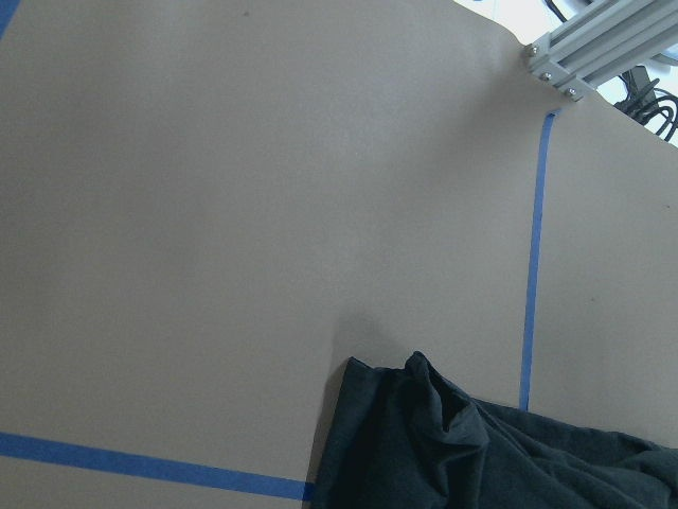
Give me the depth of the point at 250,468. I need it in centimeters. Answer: 27.5 centimeters, roughly.
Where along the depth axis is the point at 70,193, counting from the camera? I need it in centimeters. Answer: Looks like 26.2 centimeters.
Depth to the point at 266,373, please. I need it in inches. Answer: The depth is 11.4 inches.
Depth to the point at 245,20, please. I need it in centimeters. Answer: Looks like 33.0 centimeters.
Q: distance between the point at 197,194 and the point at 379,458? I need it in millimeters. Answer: The distance is about 189 millimeters.
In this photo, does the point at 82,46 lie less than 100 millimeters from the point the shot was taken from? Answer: No.
